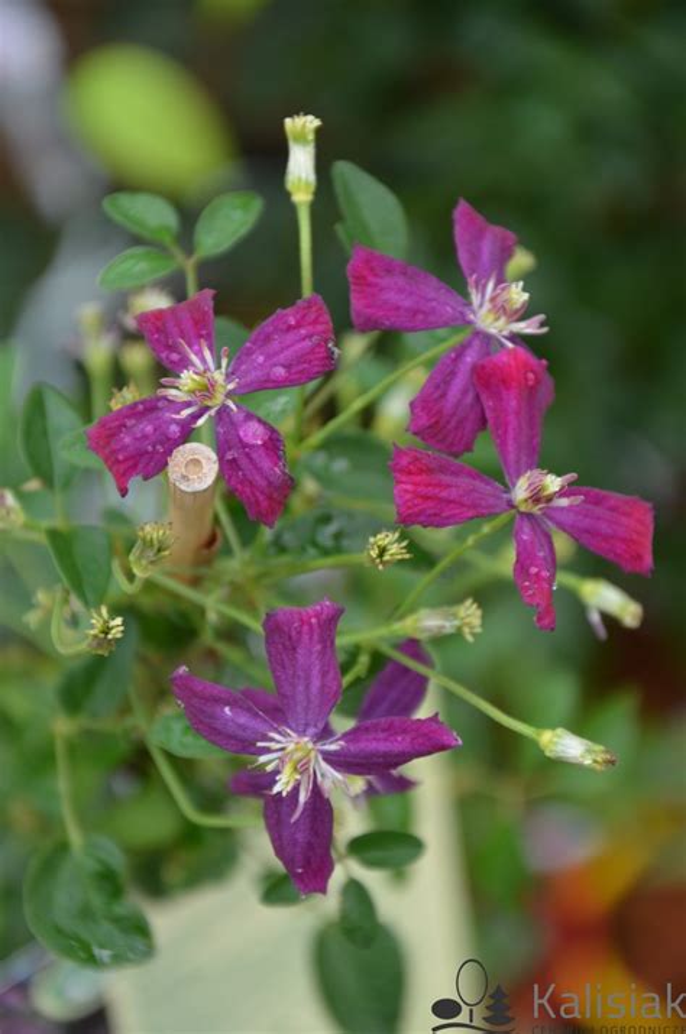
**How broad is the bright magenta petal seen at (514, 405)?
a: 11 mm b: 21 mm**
a: 11 mm

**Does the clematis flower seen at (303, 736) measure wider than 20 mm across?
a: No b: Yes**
b: Yes

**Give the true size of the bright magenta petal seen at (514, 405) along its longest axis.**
22 mm

